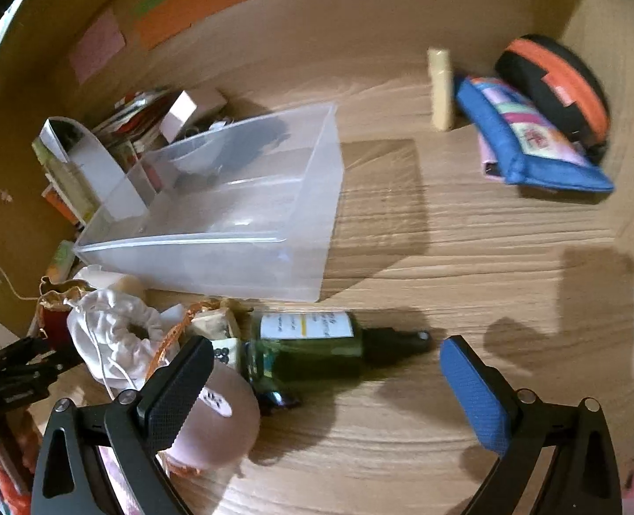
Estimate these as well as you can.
Please identify which of the spot at (162, 110) and the spot at (99, 339) is nearest the camera.
Answer:
The spot at (99, 339)
the depth at the spot at (278, 161)?
Answer:
28 cm
Give me the depth of the spot at (180, 253).
Answer:
16 cm
What's the straight distance from the spot at (99, 339) over to the spot at (278, 161)?
Answer:
24 cm
Could you check which is nearer to the camera, the spot at (480, 417) or the spot at (246, 134)?
Answer:
The spot at (480, 417)
In this picture, how far from the camera is the spot at (413, 290)?
Answer:
17 cm
In the actual world, the spot at (162, 110) is how far from the spot at (413, 290)?
Answer:
39 cm
